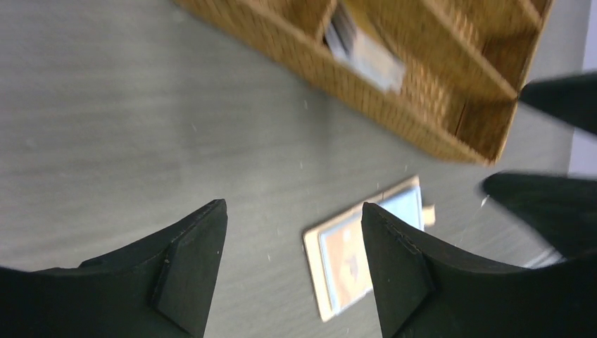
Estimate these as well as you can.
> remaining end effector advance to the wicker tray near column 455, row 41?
In the pointing direction, the distance still to close between the jaws and the wicker tray is 7 inches.
